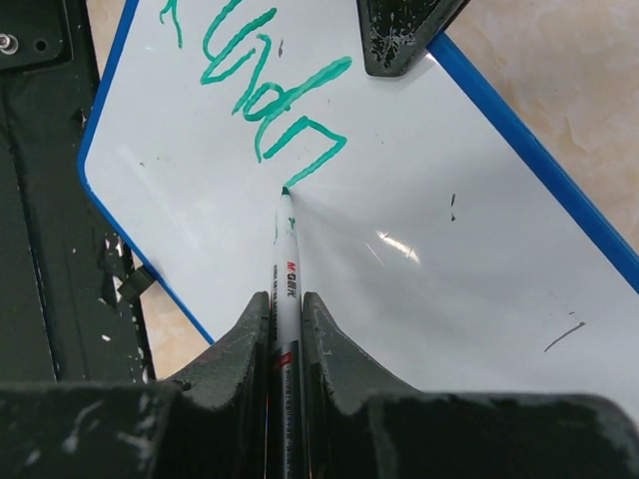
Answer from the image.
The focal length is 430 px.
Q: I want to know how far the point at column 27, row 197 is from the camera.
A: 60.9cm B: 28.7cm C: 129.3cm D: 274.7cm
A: B
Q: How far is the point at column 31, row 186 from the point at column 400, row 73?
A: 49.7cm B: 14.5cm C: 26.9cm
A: C
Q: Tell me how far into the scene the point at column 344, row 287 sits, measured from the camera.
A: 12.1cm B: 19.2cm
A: B
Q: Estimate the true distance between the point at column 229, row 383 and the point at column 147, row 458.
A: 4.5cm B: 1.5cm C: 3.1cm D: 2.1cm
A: A
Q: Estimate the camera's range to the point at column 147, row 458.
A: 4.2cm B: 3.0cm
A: B
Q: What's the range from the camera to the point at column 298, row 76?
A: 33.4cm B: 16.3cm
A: B
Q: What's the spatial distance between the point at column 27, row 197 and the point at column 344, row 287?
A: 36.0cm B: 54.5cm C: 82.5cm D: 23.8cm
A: D
